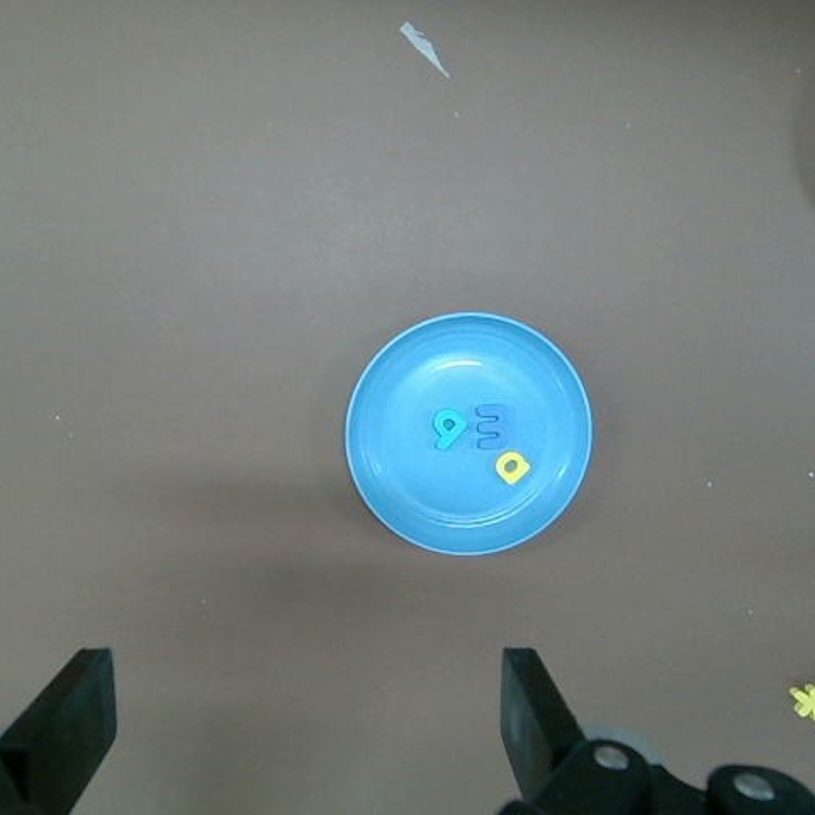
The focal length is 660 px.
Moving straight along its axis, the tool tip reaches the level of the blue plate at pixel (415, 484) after 14.9 inches.
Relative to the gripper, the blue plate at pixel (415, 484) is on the right.
